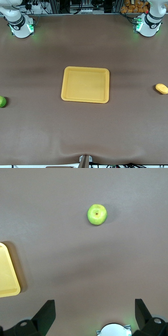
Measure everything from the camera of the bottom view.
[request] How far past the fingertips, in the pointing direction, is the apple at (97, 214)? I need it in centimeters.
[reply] 38.6 centimeters
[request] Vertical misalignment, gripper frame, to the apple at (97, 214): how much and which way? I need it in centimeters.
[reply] 16.4 centimeters up
